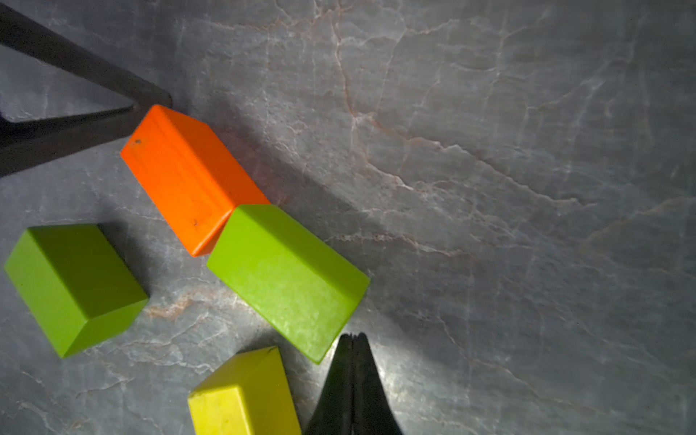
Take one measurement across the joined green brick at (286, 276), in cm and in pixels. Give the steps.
Real size ≈ 5.7 cm
Endpoints: (224, 228), (345, 322)
Size in the image = sqrt((345 - 224)^2 + (322 - 228)^2) = 153 px
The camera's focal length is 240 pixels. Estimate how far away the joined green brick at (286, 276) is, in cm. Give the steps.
Depth = focal length * real size / size in the image = 240 * 5.7 / 153 = 8.9 cm
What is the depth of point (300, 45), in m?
0.125
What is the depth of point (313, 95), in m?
0.124
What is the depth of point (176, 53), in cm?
14.2
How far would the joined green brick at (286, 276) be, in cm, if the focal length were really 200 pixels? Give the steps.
Depth = focal length * real size / size in the image = 200 * 5.7 / 153 = 7.5 cm
